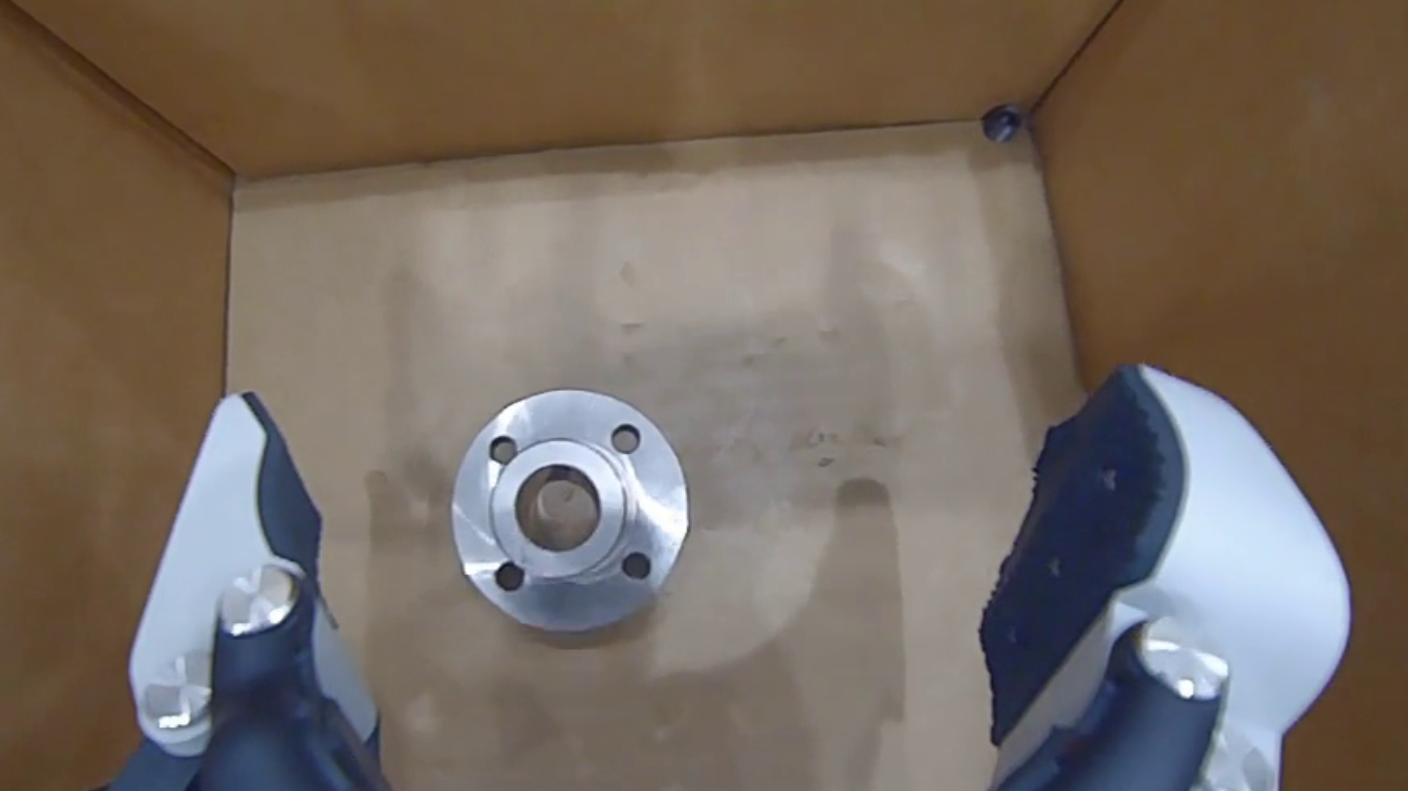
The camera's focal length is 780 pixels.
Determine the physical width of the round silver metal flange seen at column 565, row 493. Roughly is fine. 2 inches
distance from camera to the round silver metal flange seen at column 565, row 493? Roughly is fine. 8 inches
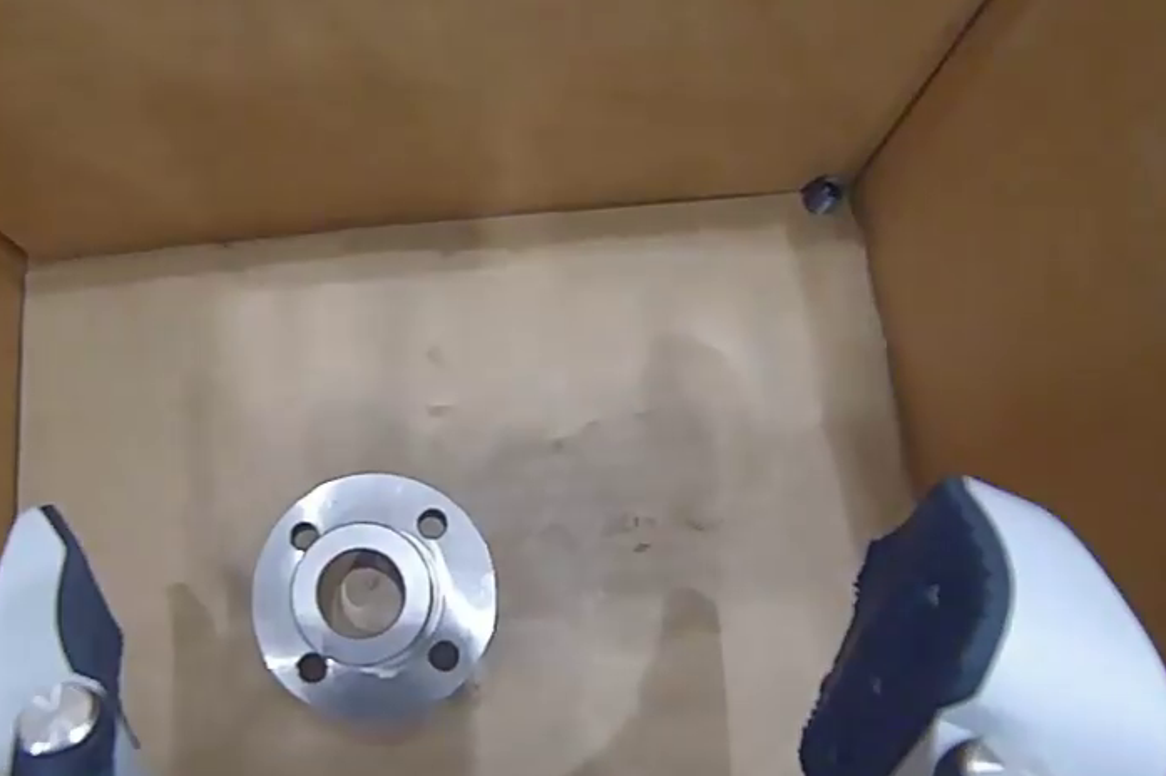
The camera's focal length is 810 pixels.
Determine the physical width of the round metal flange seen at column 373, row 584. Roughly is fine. 2 inches
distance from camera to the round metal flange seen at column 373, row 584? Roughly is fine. 7 inches
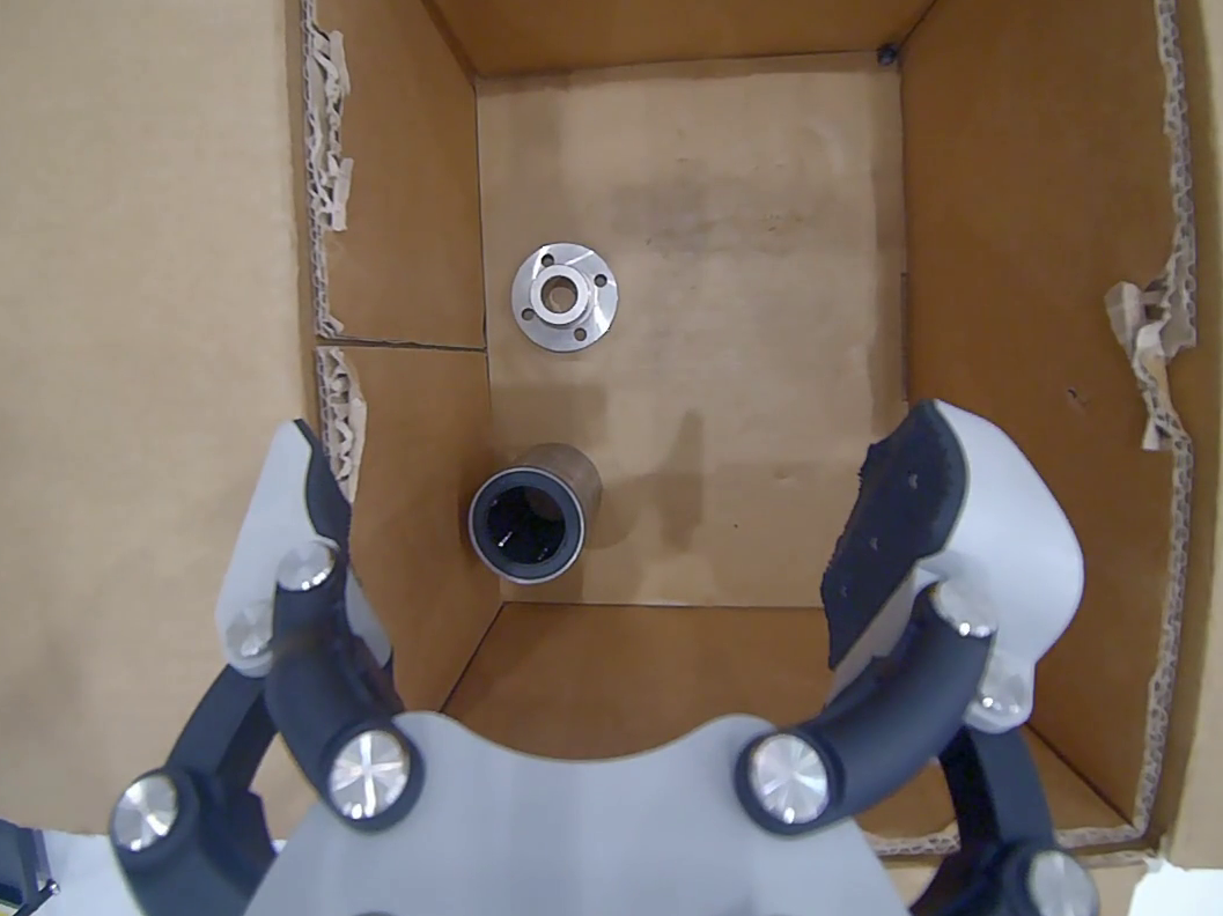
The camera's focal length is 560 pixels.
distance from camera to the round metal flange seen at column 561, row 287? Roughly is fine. 11 inches
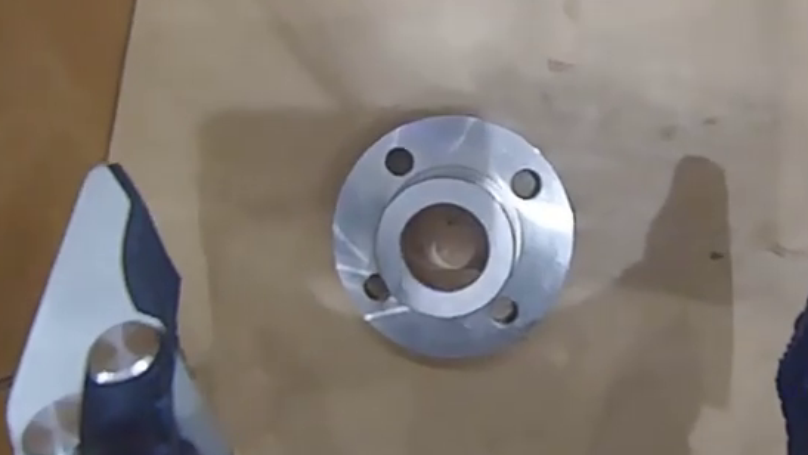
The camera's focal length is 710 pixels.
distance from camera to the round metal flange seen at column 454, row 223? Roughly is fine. 6 inches
